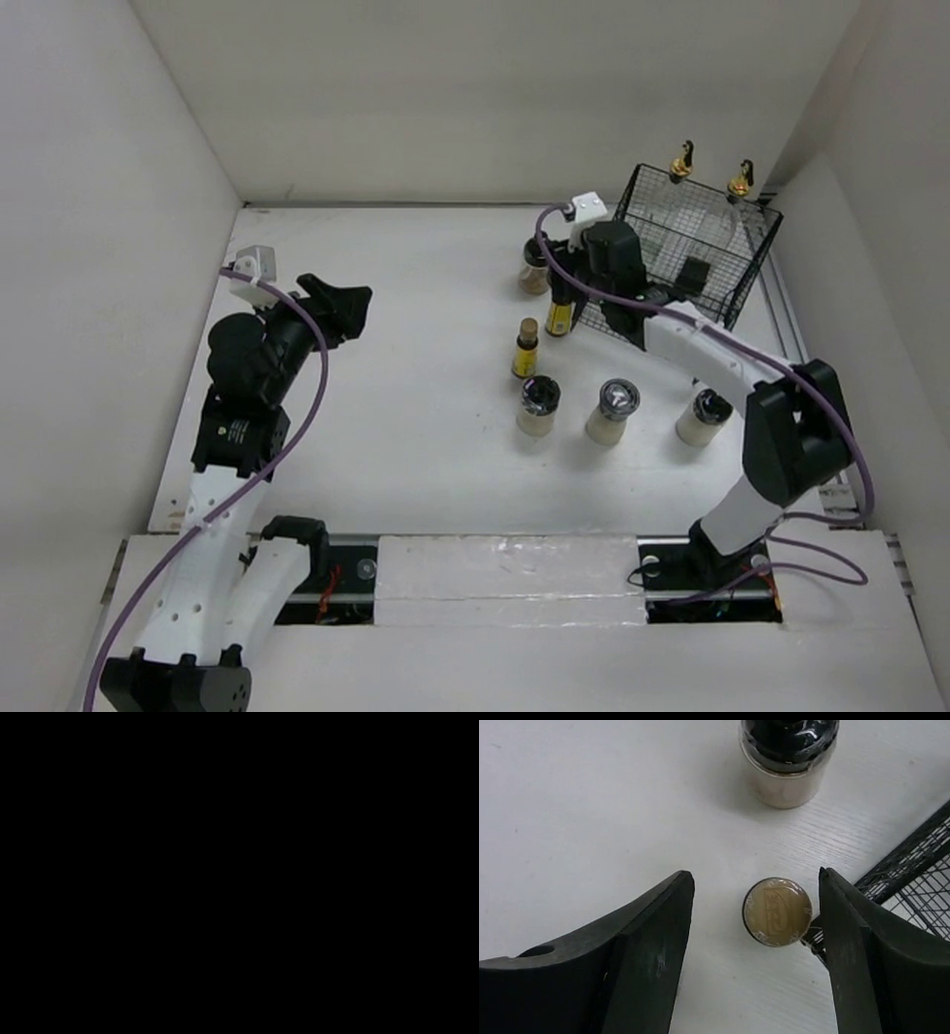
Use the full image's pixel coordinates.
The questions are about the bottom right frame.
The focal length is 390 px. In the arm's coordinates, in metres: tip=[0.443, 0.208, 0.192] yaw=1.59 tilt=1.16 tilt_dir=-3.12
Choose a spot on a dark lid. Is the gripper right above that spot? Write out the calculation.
Dark lid: at (789, 737)
Going straight down, the gripper lands at: (756, 883)
Gap right in the picture ≈ 0.017 m
Gap up in the picture ≈ 0.086 m
Picture right, in the arm's axes = (cos(yaw), sin(yaw)) = (cos(1.59), sin(1.59)) = (-0.019, 1.000)
Picture up, in the arm's axes = (-sin(yaw), cos(yaw)) = (-1.000, -0.019)
Move = gap right · picture right + gap up · picture up = 0.017 · (-0.019, 1.000) + 0.086 · (-1.000, -0.019) = (-0.086, 0.015) m
Target = tip + move = (0.443, 0.208) + (-0.086, 0.015) = (0.357, 0.223) m
Length of the move = √((-0.086)² + 0.015²) = 0.087 m
Lined up (within 0.02 m)? 0.087 ≥ 0.02, so no
